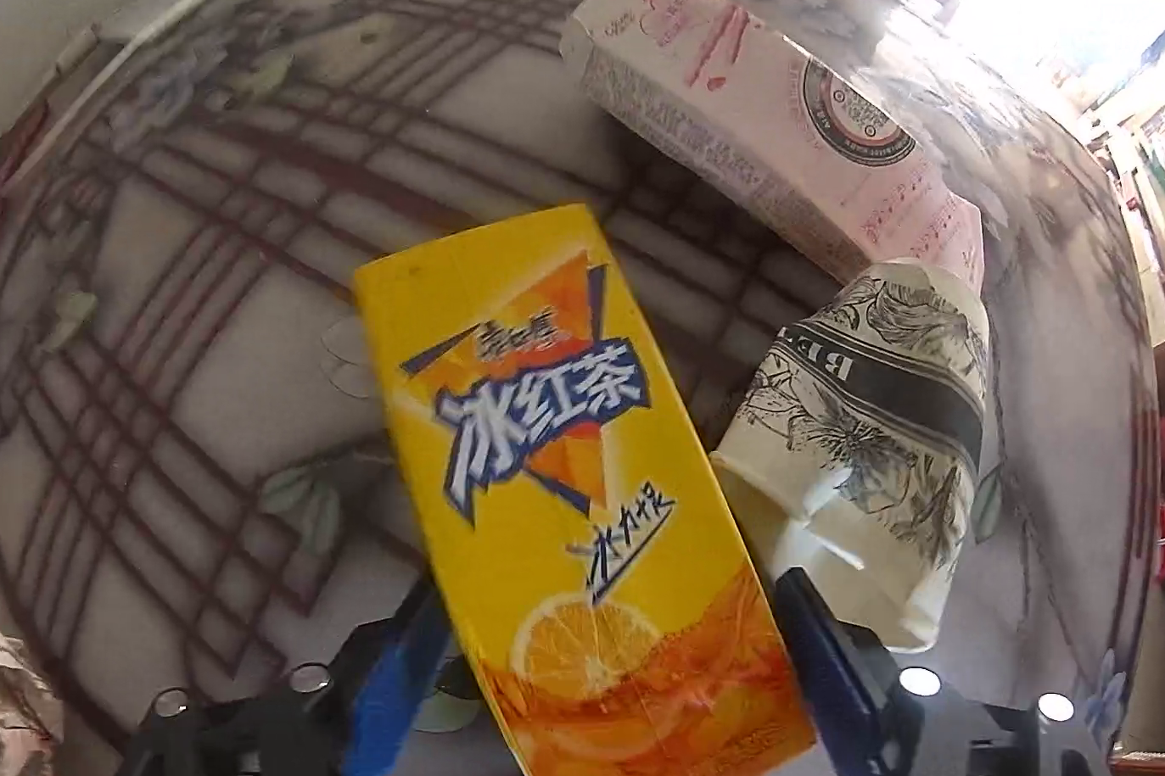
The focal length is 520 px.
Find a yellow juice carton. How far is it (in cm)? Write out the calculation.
Position in the image: (619, 639)
Edge pixels: (437, 578), (707, 462)
Size in the image = sqrt((707 - 437)^2 + (578 - 462)^2) = 294 px
Real size: about 5.1 cm
Depth = focal length * real size / size in the image = 520 * 5.1 / 294 = 9.0 cm
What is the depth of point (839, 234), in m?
0.13
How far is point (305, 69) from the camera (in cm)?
15.2
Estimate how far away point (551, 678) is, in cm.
8.0
